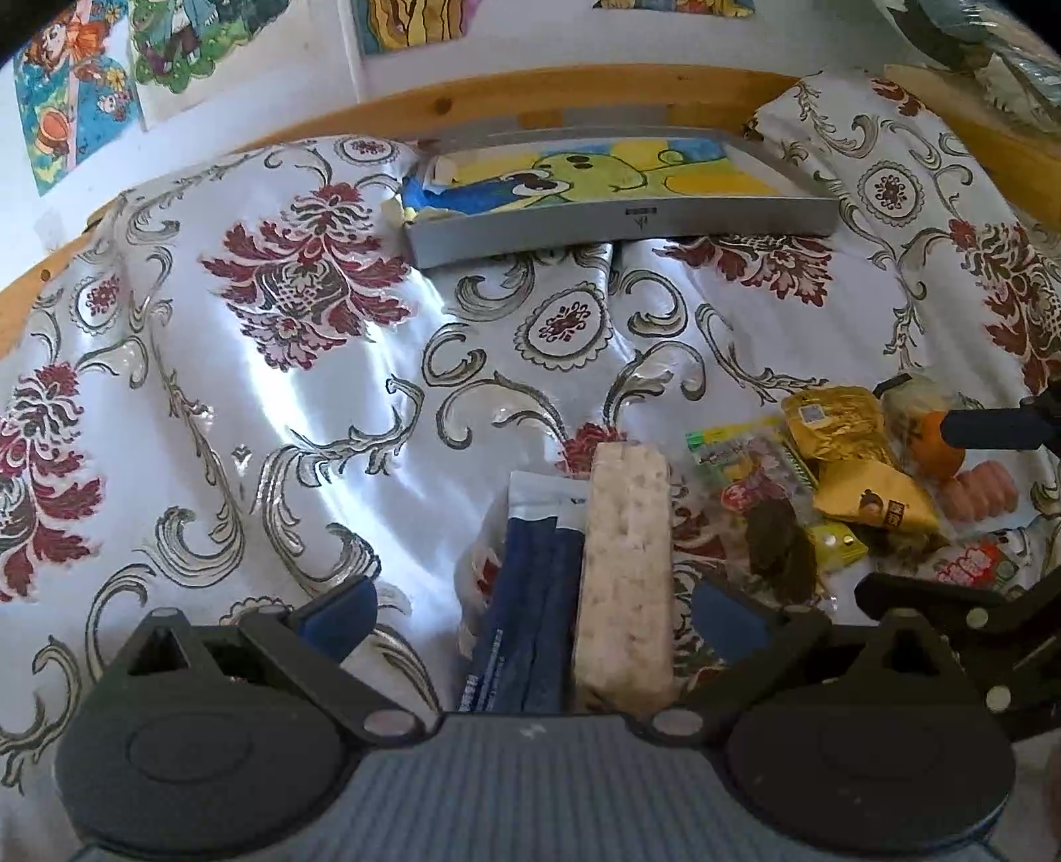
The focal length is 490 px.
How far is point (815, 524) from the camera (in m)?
0.19
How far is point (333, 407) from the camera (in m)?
0.26
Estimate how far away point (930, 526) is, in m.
0.17
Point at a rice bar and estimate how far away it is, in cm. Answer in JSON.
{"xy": [624, 636], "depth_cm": 16.0}
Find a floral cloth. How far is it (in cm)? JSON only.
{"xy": [252, 411], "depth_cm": 21.7}
